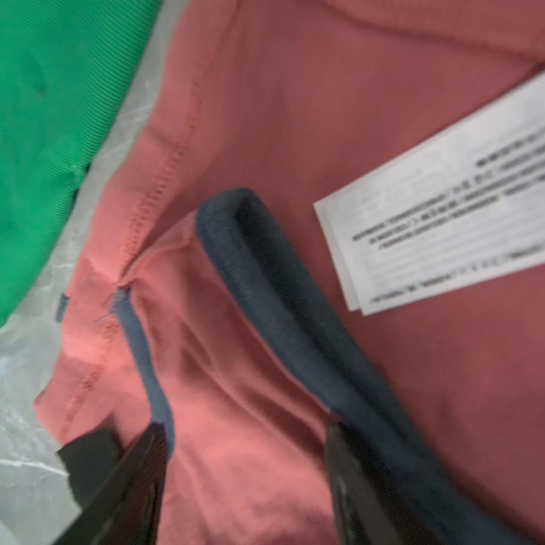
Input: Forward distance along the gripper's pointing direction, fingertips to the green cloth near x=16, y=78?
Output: about 12.2 centimetres
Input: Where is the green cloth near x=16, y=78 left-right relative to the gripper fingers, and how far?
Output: left: 11.8 centimetres
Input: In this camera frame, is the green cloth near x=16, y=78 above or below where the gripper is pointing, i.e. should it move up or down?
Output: up
